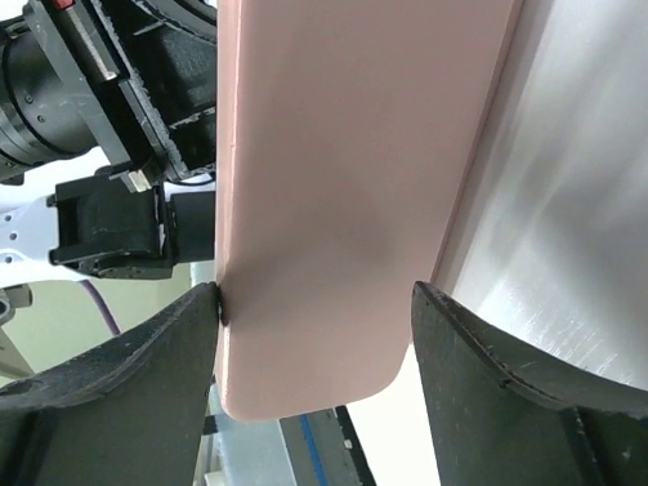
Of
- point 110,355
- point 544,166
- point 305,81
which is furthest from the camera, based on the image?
point 544,166

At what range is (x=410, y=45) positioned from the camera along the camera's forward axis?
116 millimetres

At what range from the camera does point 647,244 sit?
0.363 ft

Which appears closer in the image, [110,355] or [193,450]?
[110,355]

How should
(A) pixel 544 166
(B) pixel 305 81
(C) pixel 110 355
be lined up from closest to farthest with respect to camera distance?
(C) pixel 110 355
(B) pixel 305 81
(A) pixel 544 166

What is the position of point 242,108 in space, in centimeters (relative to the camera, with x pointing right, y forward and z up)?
(-1.8, 11.1, 3.0)

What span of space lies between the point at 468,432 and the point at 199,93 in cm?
18.0

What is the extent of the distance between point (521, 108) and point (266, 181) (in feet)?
0.241

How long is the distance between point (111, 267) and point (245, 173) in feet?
1.019

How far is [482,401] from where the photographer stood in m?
0.084

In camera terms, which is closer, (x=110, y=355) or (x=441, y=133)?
(x=110, y=355)

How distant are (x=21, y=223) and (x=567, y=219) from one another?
0.404 m

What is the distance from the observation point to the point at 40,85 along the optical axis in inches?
8.28

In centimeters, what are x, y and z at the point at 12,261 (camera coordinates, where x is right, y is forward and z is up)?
(-24.9, 39.7, -1.4)

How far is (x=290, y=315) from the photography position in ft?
0.500

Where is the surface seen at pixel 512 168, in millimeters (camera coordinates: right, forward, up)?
(54, 145, 22)

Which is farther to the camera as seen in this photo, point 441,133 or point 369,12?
point 441,133

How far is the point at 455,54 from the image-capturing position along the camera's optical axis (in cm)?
12.2

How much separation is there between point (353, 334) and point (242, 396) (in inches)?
1.67

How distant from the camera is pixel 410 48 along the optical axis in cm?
11.6

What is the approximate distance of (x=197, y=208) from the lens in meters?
0.426

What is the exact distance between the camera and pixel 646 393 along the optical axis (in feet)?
0.223

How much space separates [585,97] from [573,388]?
78 millimetres
